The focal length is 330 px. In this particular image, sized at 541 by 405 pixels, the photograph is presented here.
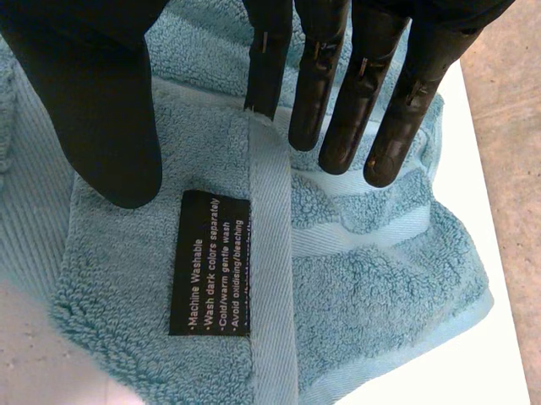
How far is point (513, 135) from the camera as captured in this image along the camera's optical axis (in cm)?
49.2

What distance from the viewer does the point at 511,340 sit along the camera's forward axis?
44.8cm

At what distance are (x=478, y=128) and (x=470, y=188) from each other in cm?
12.2

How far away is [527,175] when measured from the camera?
474 mm

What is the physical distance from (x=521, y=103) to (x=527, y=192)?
0.444 ft

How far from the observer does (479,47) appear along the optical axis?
1.777ft

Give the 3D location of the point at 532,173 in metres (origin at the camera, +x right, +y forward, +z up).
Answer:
(0.378, 0.469, 0.038)

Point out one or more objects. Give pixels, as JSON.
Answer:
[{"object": "black care label", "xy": [207, 261]}]

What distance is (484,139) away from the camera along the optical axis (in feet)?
1.706

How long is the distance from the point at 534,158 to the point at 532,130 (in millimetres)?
41

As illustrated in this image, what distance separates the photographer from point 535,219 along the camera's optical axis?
0.461 metres

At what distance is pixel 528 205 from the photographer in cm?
46.9

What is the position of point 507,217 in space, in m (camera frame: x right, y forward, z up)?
(0.353, 0.485, -0.026)

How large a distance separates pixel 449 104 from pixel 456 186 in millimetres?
134

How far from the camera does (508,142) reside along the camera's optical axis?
0.496m
